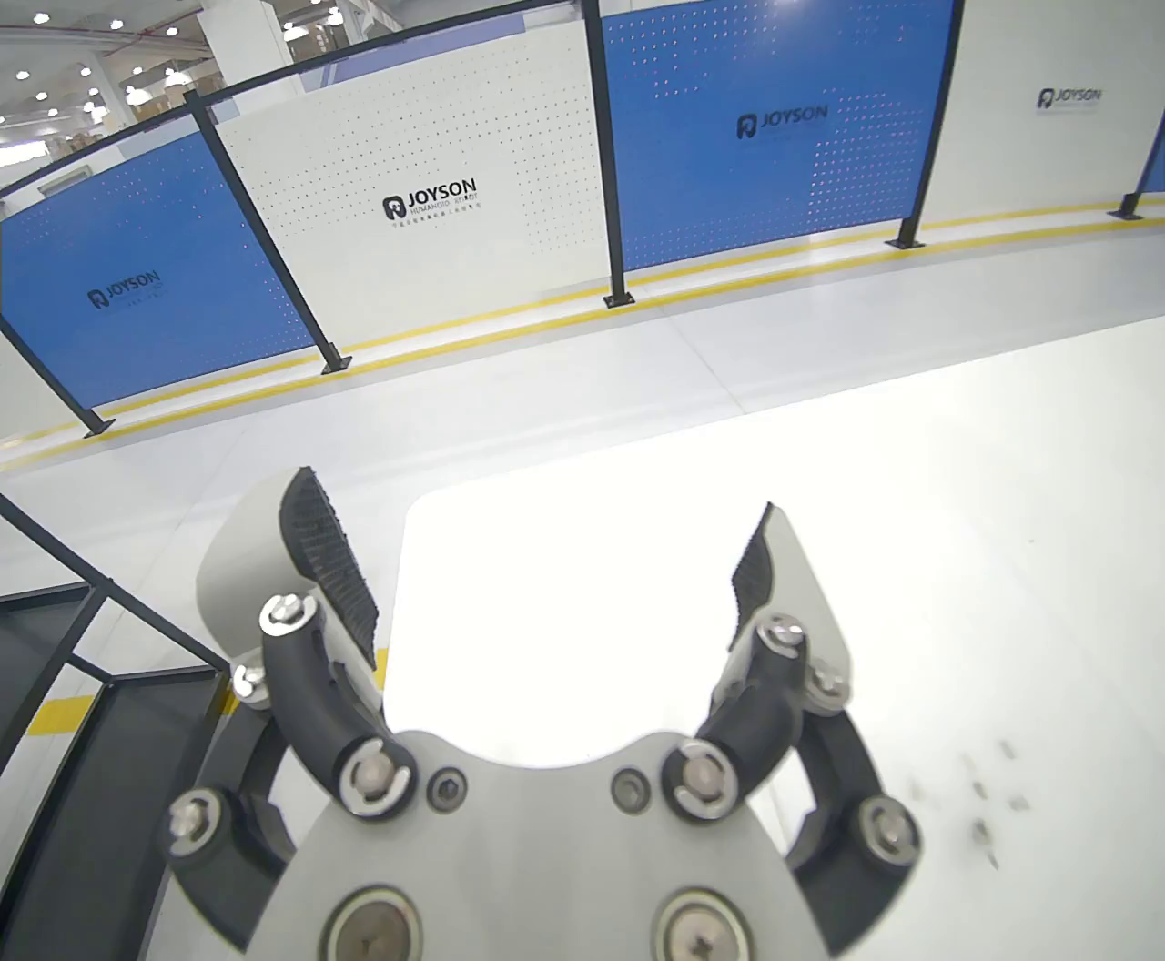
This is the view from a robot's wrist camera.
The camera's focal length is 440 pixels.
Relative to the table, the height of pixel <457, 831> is 210 mm.
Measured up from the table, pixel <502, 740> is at 0 mm.
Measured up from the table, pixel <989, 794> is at 0 mm.
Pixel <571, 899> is 208 mm above the table.
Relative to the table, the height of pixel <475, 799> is 209 mm.
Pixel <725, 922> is 205 mm above the table.
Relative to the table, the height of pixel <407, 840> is 211 mm.
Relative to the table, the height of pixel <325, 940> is 214 mm.
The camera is 275 mm above the table.
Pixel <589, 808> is 206 mm above the table.
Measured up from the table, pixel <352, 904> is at 213 mm.
